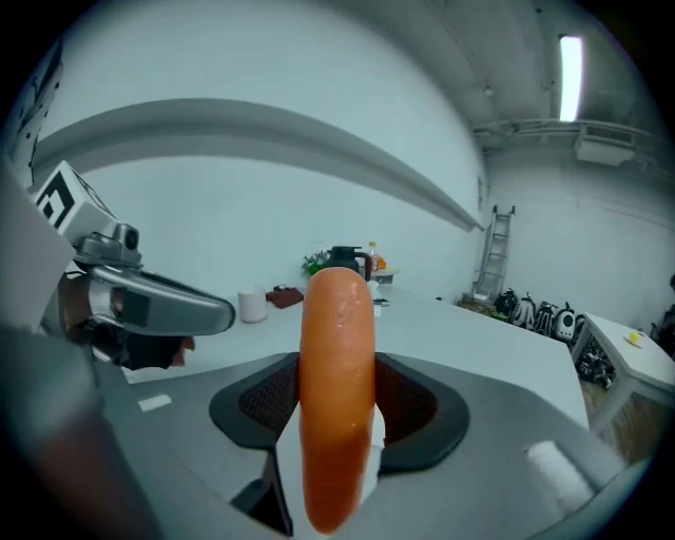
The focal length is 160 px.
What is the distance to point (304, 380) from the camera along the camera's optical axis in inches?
3.40

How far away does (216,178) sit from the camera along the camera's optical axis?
0.47 meters

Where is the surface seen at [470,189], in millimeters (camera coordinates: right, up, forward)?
(1685, 1037, 1542)

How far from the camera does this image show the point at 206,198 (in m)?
0.47

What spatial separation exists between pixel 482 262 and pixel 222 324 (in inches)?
139.23

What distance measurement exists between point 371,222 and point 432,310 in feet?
1.98

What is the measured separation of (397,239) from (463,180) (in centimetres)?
128.0

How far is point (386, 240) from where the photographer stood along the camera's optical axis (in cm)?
102.5

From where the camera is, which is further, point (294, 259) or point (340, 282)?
point (294, 259)

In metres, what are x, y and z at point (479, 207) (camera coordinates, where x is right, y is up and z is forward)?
(2.133, 0.964, 1.844)

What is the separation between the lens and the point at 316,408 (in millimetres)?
78

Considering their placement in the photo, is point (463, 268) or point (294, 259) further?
point (463, 268)

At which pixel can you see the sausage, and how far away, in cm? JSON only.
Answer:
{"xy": [338, 338], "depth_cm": 8.9}

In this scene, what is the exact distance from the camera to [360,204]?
0.85m

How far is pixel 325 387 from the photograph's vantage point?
0.08 m

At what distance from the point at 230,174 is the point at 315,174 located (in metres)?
0.38

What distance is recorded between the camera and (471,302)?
1.77m
